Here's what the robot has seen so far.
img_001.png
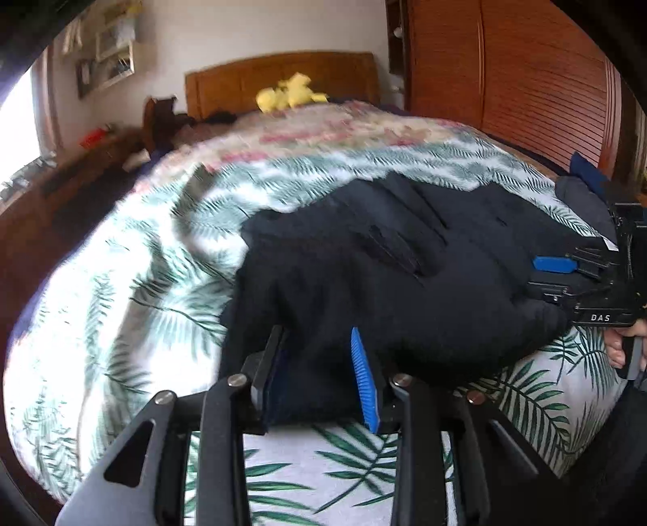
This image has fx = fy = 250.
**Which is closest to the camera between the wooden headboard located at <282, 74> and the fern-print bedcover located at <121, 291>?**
The fern-print bedcover.

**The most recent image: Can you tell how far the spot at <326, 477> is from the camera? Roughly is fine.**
About 4 in.

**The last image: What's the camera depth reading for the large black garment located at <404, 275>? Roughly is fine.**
About 7 in.

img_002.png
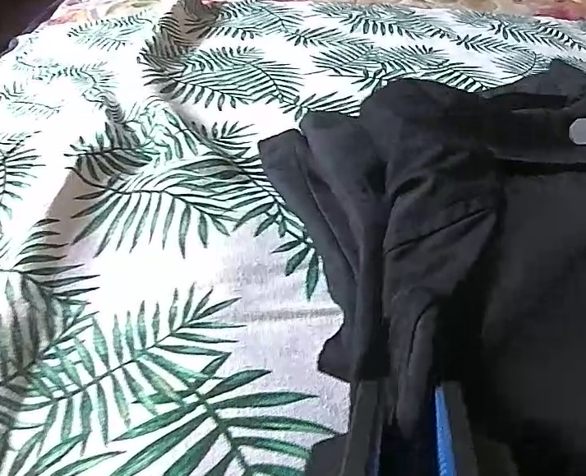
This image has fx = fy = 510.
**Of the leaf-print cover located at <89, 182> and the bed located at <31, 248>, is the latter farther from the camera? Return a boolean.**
False

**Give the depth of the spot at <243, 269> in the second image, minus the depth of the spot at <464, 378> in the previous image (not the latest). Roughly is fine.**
4 in.

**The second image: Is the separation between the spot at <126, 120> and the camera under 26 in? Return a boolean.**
True

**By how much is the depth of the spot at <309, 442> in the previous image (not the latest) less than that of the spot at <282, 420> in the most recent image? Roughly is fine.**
2 in.

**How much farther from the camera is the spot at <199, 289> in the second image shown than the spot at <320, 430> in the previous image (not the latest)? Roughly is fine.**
4 in.

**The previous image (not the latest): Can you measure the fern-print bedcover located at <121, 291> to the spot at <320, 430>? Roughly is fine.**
About 11 in.

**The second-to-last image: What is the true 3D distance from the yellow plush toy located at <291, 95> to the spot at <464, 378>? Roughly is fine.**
About 68 in.

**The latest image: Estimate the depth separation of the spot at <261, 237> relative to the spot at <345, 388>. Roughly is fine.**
About 3 in.

